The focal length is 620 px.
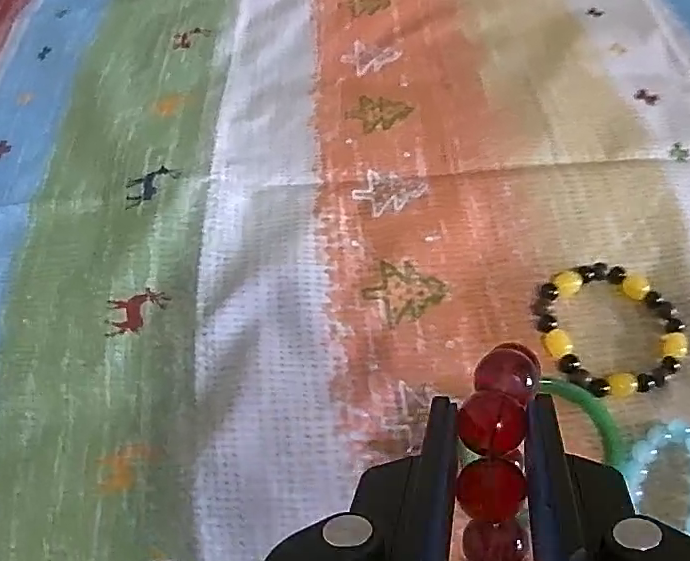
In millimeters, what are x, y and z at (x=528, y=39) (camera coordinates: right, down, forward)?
(133, -184, 426)

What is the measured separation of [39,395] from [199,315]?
95mm

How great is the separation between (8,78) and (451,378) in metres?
0.421

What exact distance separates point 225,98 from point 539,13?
0.258 meters

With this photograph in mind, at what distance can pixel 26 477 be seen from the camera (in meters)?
0.256

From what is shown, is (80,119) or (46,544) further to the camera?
(80,119)

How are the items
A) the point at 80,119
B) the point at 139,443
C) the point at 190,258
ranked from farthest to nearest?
1. the point at 80,119
2. the point at 190,258
3. the point at 139,443

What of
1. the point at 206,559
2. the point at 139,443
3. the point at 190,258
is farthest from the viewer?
the point at 190,258

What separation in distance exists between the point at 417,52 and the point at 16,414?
34.9 cm

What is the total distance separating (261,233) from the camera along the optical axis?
1.085ft

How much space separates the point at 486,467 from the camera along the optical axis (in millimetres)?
112

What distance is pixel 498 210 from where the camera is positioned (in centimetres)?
33.6

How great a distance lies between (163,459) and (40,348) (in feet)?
0.317

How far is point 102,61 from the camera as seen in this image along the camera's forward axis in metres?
0.432

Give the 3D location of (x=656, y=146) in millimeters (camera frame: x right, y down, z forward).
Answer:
(200, -89, 357)

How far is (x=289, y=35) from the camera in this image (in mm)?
439

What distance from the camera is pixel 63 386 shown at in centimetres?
28.3

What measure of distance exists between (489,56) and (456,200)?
14.4 centimetres

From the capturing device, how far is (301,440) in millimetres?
264

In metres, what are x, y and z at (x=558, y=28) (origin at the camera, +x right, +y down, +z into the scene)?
(0.161, -0.201, 0.436)

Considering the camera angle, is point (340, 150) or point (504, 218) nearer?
point (504, 218)

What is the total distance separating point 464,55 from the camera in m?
0.416

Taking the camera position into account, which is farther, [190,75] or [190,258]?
[190,75]
